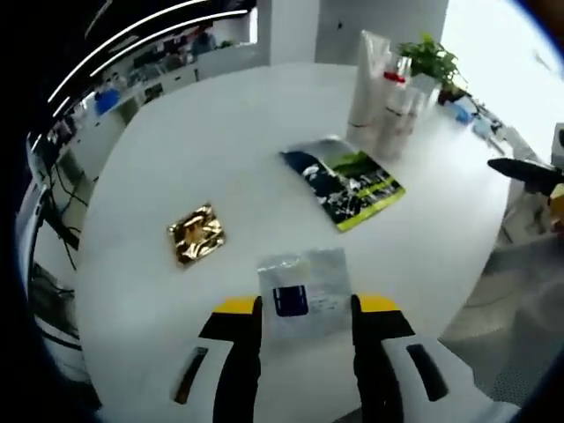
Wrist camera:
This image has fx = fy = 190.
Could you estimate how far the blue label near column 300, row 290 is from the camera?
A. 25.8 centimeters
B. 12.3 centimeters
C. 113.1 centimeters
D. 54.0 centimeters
B
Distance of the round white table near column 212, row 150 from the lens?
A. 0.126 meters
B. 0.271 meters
B
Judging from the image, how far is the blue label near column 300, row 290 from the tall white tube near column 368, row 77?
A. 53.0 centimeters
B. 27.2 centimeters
B
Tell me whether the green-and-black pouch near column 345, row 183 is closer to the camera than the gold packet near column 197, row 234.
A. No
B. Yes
A
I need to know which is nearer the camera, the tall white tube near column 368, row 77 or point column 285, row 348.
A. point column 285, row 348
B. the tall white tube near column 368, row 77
A
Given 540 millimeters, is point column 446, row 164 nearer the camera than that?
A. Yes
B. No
A
